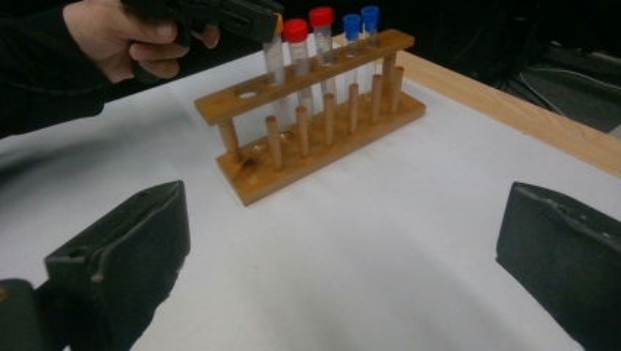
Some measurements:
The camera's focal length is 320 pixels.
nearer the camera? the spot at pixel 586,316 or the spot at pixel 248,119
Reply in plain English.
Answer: The spot at pixel 586,316 is nearer.
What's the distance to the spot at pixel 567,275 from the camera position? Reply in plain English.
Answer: 2.7 inches.
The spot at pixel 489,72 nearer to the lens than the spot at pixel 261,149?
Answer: No.
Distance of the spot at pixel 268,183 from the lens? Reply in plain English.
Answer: The spot at pixel 268,183 sits about 11.9 inches away.
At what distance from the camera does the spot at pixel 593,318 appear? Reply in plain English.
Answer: That's 2.5 inches.
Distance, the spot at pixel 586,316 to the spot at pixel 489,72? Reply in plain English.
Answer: 67.8 inches
